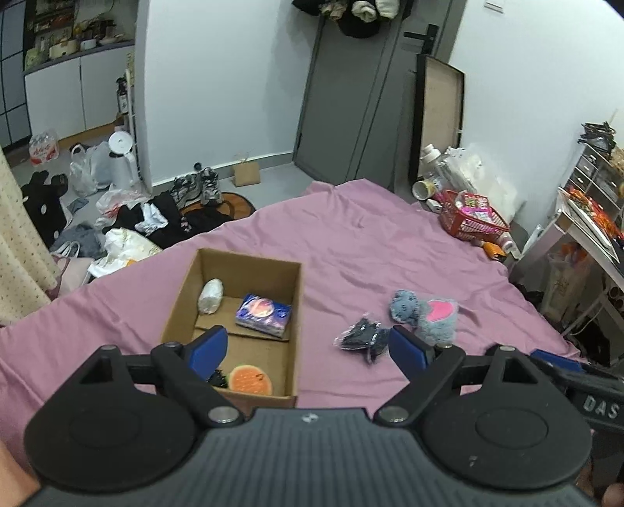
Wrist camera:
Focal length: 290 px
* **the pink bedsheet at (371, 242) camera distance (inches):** 22.8
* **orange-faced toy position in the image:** (249, 379)
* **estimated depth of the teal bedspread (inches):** Not in this picture
